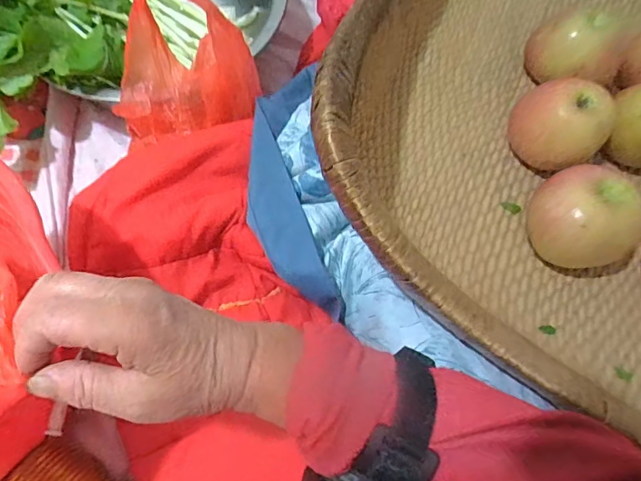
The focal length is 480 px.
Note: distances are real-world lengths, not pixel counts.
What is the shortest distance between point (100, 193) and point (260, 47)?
251 millimetres

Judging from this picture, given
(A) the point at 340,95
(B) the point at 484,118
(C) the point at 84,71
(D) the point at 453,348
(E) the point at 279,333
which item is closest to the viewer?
(E) the point at 279,333

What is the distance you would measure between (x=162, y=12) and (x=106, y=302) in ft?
1.495

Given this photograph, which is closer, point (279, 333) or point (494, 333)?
point (279, 333)

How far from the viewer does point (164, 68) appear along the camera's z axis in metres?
0.467

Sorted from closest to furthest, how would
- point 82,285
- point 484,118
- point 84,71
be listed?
point 82,285 < point 84,71 < point 484,118

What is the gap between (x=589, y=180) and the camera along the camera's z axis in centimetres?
43.9

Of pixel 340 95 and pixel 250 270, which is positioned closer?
pixel 340 95

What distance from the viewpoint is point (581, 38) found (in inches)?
20.68

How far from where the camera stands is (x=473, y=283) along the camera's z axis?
0.449 m

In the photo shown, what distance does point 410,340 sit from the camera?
14.41 inches

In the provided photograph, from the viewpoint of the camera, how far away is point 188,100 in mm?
469

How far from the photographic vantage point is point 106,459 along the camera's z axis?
0.433 metres

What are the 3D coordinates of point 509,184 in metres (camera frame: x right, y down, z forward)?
(0.192, -0.057, 0.508)

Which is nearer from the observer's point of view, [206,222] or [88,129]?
[206,222]

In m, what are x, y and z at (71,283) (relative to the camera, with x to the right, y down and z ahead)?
(-0.125, 0.022, 0.234)

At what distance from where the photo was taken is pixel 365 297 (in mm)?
399

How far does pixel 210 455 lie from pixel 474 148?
39.1 centimetres

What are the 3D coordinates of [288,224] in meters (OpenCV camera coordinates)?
(-0.028, -0.013, 0.415)

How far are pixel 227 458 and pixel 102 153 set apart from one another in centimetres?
38.0

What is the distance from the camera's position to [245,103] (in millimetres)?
483

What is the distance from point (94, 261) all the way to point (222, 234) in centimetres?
11.5

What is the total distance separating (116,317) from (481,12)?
21.74 inches
